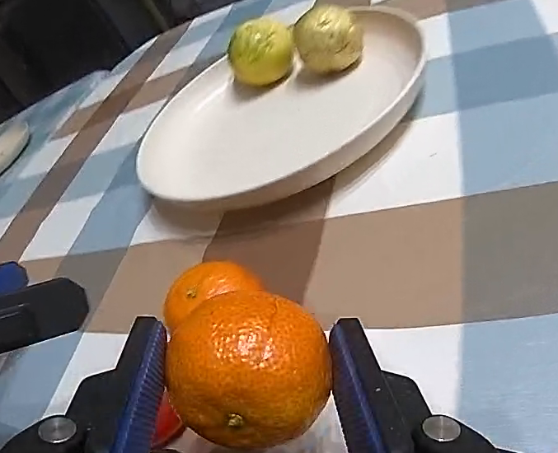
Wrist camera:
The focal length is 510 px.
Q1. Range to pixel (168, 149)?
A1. The depth is 34.6 cm.

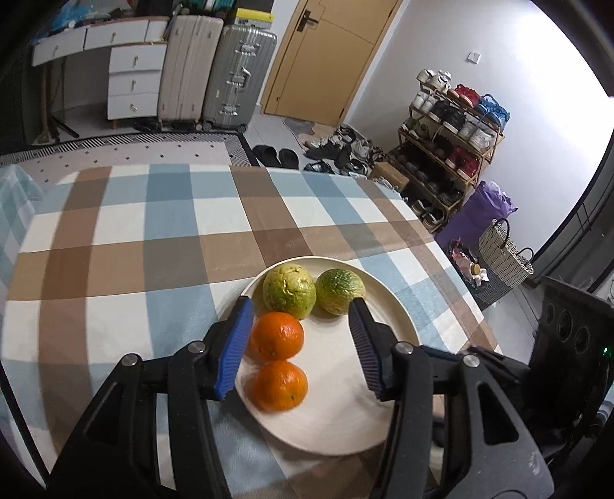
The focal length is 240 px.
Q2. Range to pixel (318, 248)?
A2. The depth is 32.6 cm.

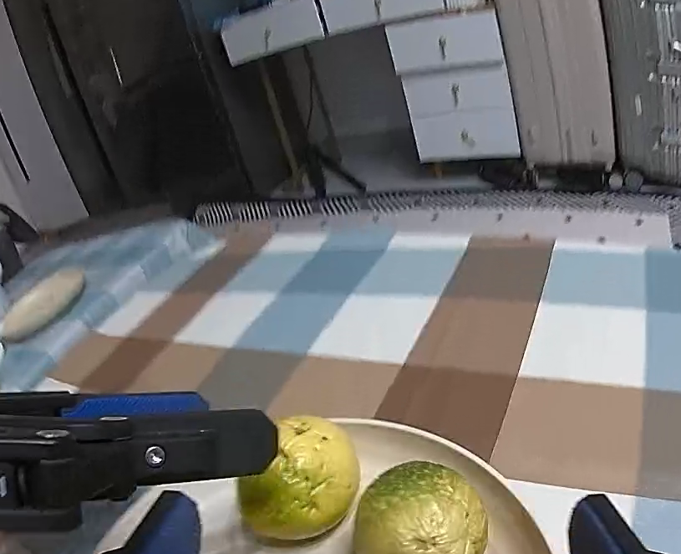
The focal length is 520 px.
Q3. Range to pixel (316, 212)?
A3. The depth is 196.9 cm.

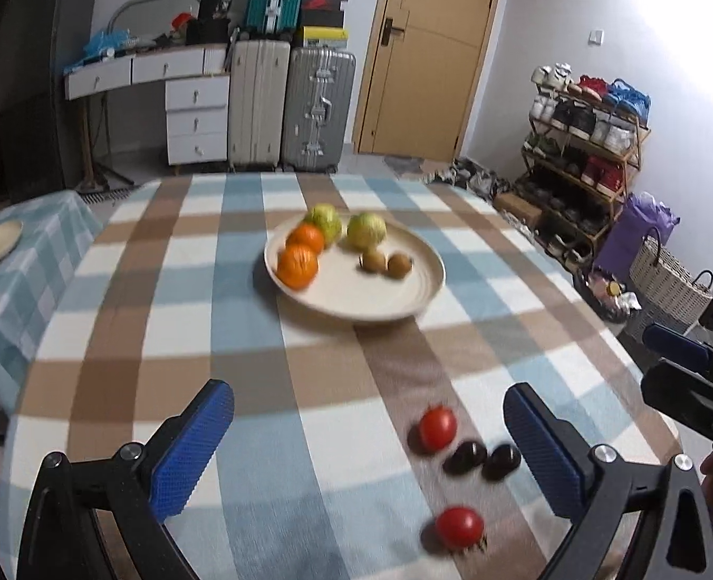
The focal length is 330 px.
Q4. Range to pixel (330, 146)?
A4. The depth is 186.0 cm.

